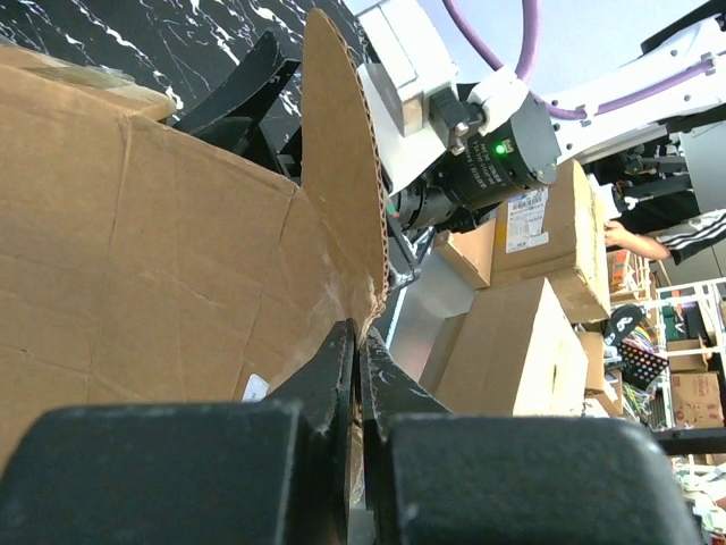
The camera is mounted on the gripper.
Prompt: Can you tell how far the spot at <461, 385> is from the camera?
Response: approximately 51.6 cm

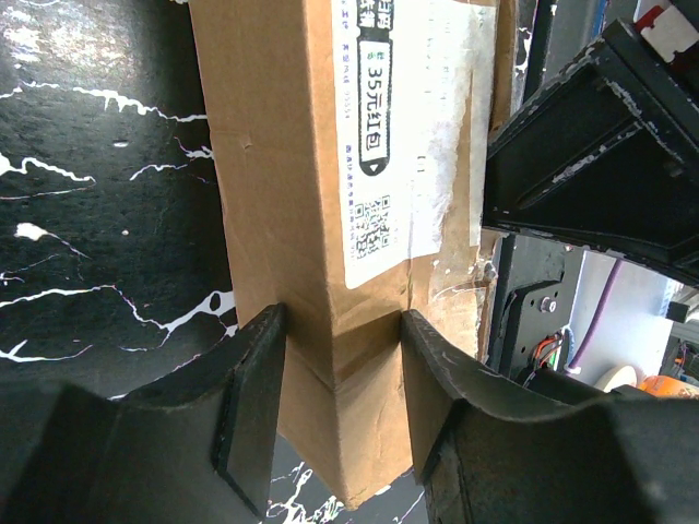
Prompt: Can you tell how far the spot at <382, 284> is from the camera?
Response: approximately 13.0 cm

